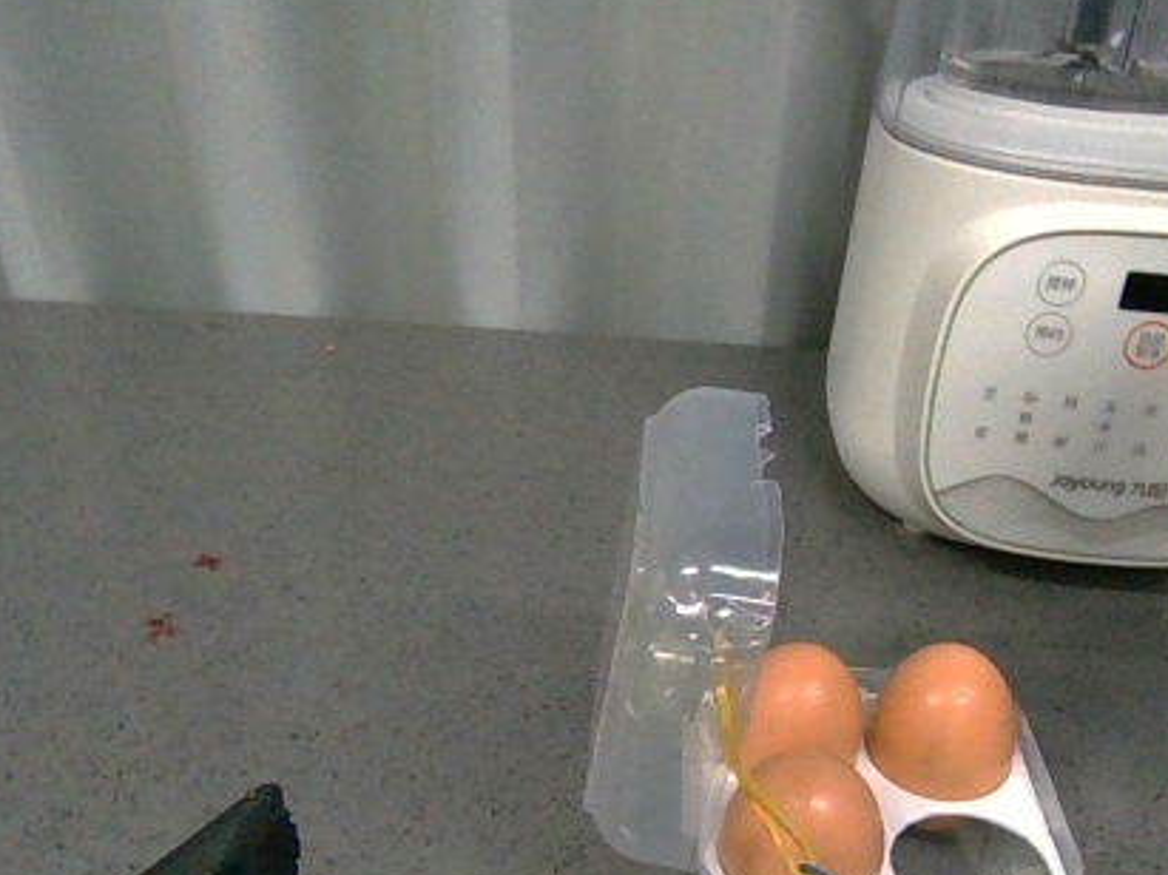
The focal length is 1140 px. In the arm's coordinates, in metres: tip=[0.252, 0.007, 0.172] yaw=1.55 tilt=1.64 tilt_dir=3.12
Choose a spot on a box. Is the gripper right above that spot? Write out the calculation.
Box: pixel (896, 811)
Spot straight below the gripper: below the picture
Error right in the picture ~ 0.061 m
Error up in the picture ~ 0.166 m
Picture right, in the arm's axes = (cos(yaw), sin(yaw)) = (cos(1.55), sin(1.55)) = (0.021, 1.000)
Picture up, in the arm's axes = (-sin(yaw), cos(yaw)) = (-1.000, 0.021)
Move = error right * picture right + error up * picture up = 0.061 * (0.021, 1.000) + 0.166 * (-1.000, 0.021) = (-0.165, 0.064) m
New position = tip + move = (0.252, 0.007) + (-0.165, 0.064) = (0.087, 0.071) m
Distance to move = sqrt((-0.165)**2 + 0.064**2) = 0.177 m
Lined up (within 0.02 m)? 0.177 >= 0.02, so no
